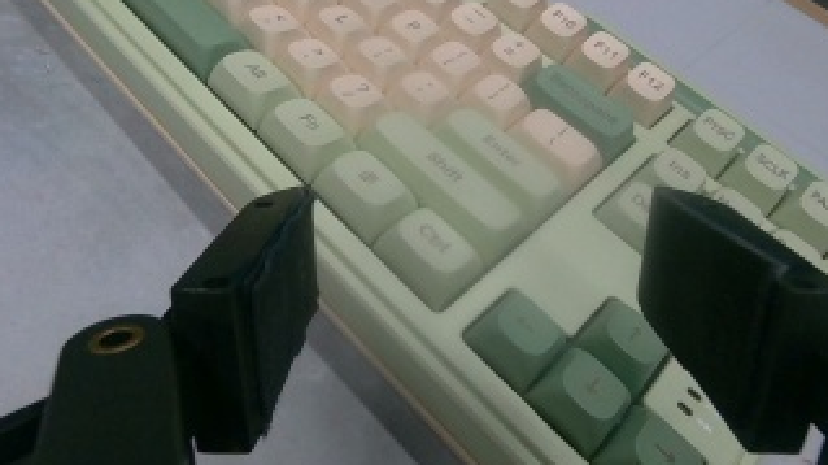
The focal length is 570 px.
**If you stretched a string from the Ctrl key at (x=421, y=248) straight to the keyboard at (x=320, y=35), how long would it be?
A. 4.1 cm
B. 2.0 cm
C. 8.4 cm
D. 0.9 cm**
C

**Hey, how wide's the Ctrl key at (x=421, y=248)? Report lengths in centimeters.**
2.2 cm

**What's the z-distance of the green spacebar at (x=175, y=11) from the camera?
A. 10.2 cm
B. 16.5 cm**
B

